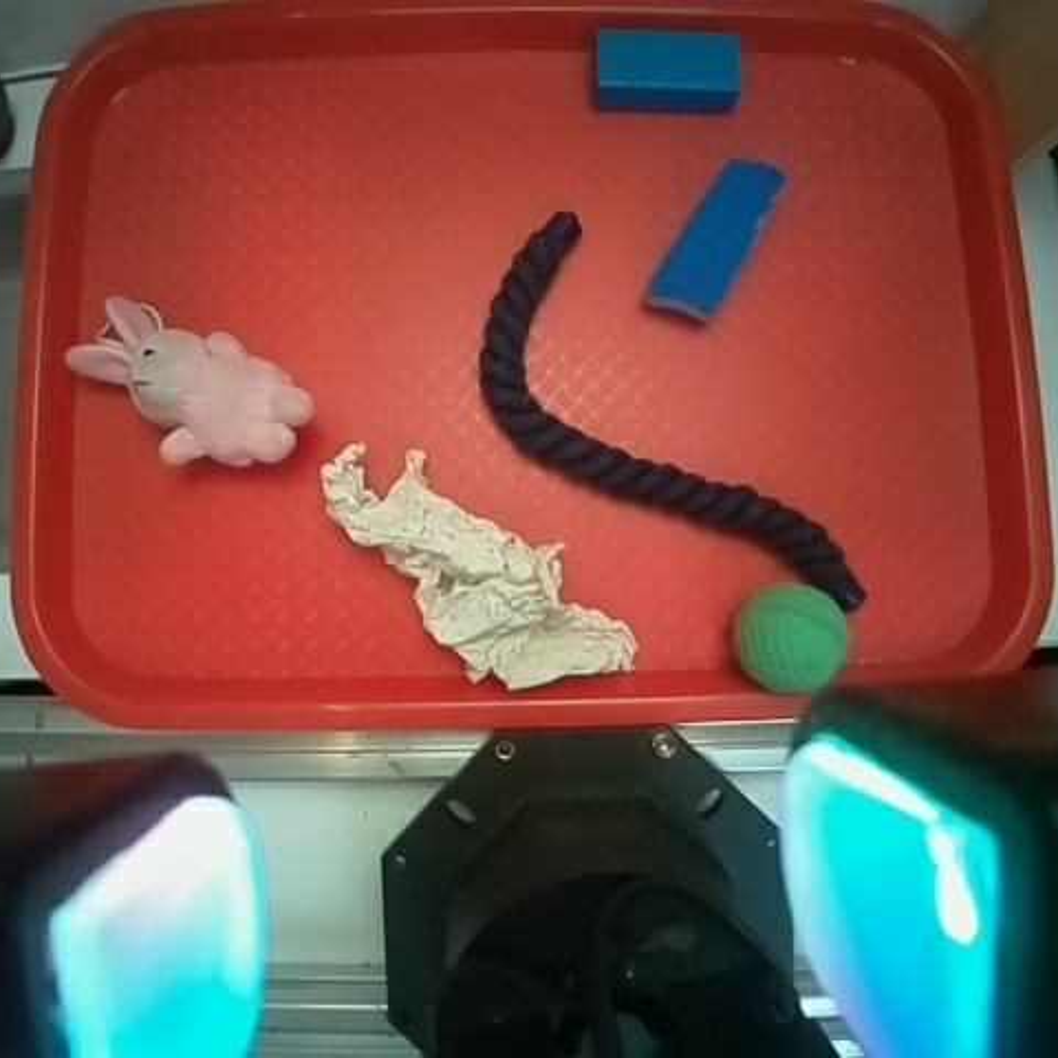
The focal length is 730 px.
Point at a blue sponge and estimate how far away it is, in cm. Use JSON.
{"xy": [717, 241], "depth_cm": 27.9}
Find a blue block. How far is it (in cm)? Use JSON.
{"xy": [668, 69], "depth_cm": 29.1}
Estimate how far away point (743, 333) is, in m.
0.294
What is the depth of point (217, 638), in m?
0.280
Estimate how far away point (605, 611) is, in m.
0.283
